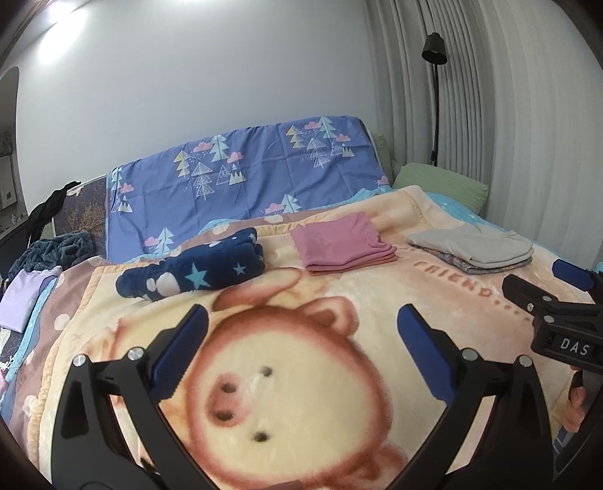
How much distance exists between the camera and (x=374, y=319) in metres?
0.342

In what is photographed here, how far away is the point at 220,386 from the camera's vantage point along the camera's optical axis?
10.30 inches

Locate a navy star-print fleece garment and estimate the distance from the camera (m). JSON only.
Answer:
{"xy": [196, 269], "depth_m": 0.442}

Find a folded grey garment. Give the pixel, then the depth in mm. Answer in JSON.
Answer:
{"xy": [471, 245], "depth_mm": 379}

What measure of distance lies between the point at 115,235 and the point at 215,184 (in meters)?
0.551

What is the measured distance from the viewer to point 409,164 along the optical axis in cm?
118.9

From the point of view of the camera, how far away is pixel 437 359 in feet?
0.226

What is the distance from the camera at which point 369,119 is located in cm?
145.0

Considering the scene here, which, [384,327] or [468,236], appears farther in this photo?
[468,236]

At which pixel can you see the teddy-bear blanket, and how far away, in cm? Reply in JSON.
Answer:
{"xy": [286, 377], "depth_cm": 27.7}

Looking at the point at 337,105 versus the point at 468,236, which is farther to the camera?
the point at 337,105

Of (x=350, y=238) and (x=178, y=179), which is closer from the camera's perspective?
(x=350, y=238)

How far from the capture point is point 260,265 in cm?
47.0

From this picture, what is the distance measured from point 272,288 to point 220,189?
2.419 feet

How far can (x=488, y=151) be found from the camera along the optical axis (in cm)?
77.6

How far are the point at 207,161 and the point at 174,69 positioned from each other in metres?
0.639

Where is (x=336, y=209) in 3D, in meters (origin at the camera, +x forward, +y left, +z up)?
(0.785, -0.123, 0.103)

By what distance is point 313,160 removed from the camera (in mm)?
1148

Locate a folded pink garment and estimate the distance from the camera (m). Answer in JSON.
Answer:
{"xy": [341, 241], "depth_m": 0.571}

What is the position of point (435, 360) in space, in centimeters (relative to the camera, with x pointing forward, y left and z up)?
(7.1, -5.3, -4.8)

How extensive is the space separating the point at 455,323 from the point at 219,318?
0.398m
